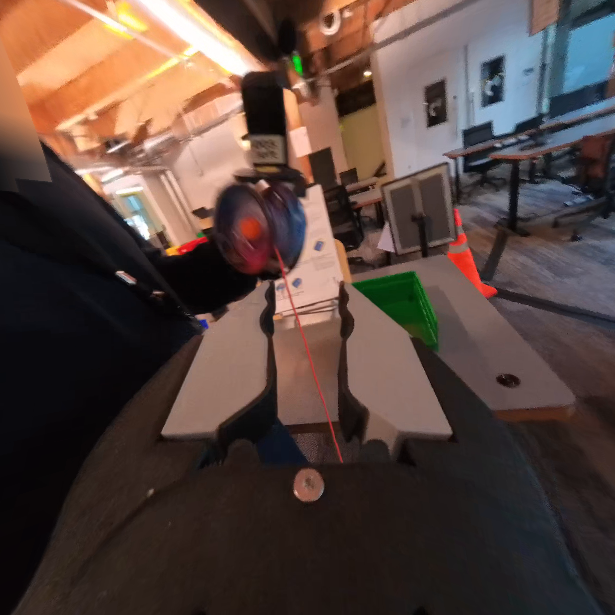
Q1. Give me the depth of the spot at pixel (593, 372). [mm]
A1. 1211 mm.

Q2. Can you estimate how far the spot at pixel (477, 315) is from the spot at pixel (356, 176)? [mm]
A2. 4888 mm.

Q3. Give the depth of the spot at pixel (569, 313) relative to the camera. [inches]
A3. 61.3 in.

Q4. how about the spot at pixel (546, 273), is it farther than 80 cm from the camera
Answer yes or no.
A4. Yes.

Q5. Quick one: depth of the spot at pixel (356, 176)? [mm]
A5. 4853 mm.

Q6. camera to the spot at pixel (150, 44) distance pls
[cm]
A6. 277.7 cm.

